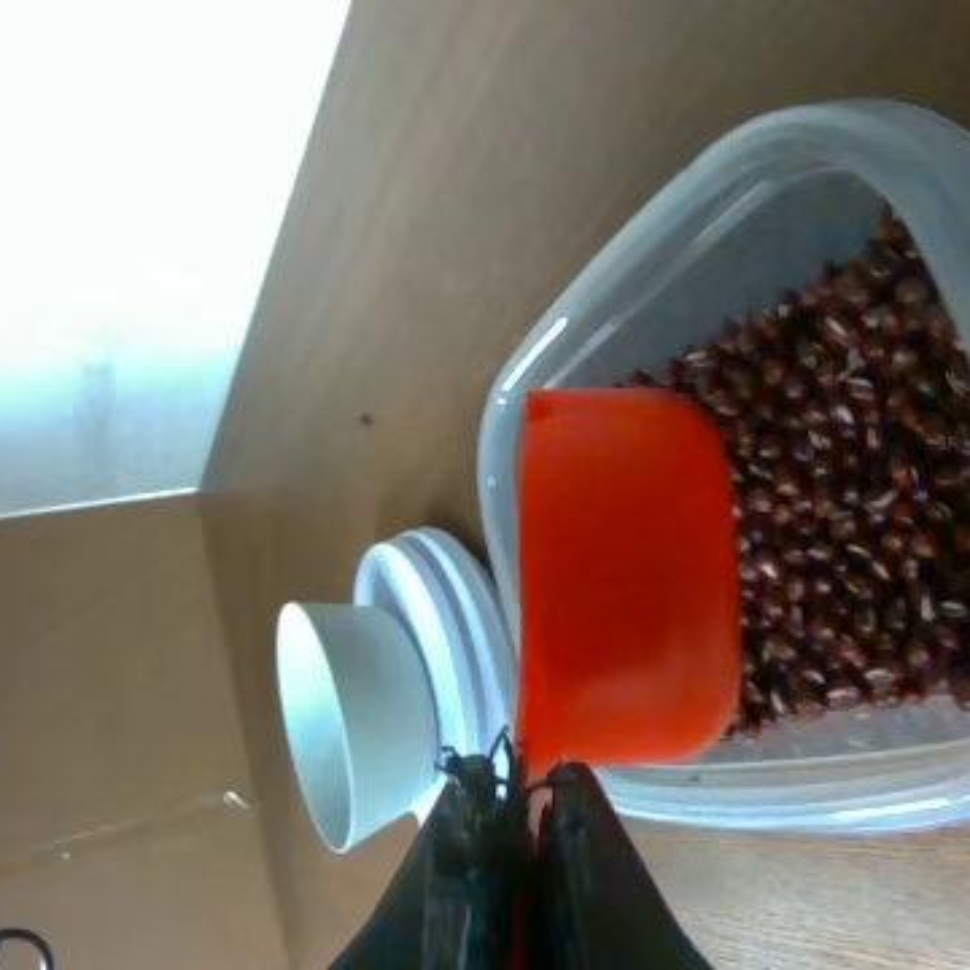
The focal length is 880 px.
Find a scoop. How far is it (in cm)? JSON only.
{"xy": [629, 542], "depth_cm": 11.4}
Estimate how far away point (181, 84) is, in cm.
53.0
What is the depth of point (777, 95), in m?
0.236
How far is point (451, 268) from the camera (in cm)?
42.7
